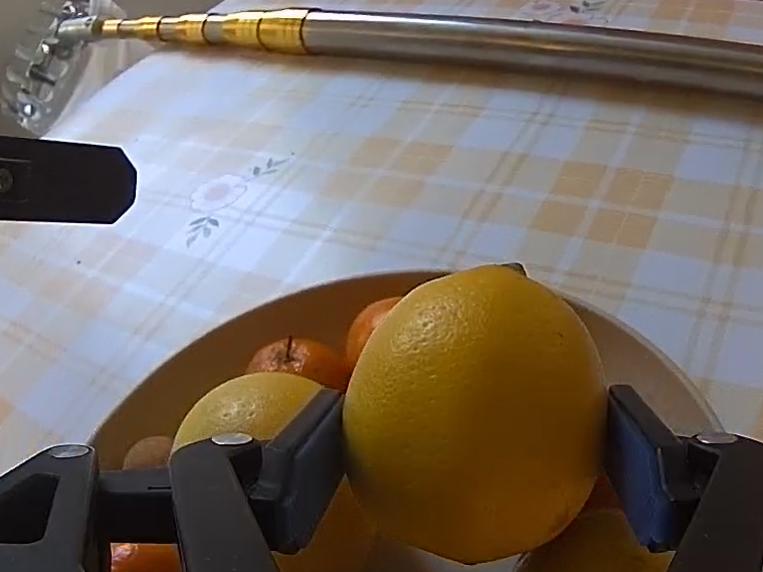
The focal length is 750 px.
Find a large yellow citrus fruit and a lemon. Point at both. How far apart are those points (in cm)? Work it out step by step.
Large yellow citrus fruit: at (472, 412), depth ≈ 11.5 cm
Lemon: at (596, 566), depth ≈ 12.3 cm
Offset across the image ≈ 3.8 cm
Depth offset = 12.3 - 11.5 = 0.8 cm
Total distance = √(offset across the image² + depth offset²) = √(3.8² + 0.8²) = 3.9 cm
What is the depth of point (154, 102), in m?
0.463
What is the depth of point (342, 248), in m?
0.314
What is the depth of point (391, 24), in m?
0.429
